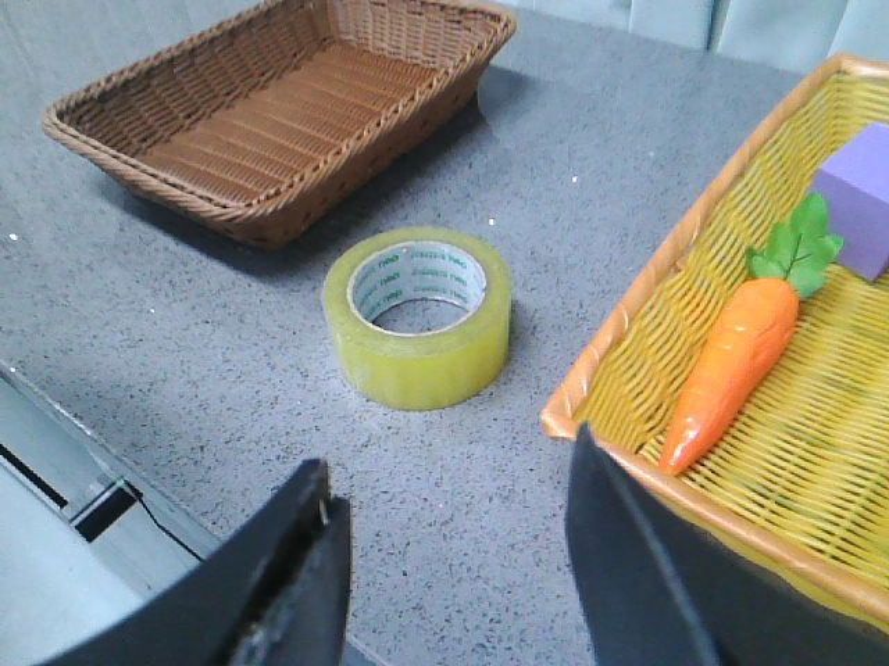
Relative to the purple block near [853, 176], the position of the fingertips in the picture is lower.
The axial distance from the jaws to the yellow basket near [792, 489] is 8 in.
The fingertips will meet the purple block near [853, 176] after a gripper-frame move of 9 in to the right, 0 in up and 12 in forward.
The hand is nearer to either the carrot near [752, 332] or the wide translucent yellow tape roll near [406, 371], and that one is the wide translucent yellow tape roll.
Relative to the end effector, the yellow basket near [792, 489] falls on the right.
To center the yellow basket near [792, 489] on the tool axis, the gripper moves 7 in to the right and 5 in down.
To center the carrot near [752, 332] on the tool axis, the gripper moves 6 in to the right and 3 in down.
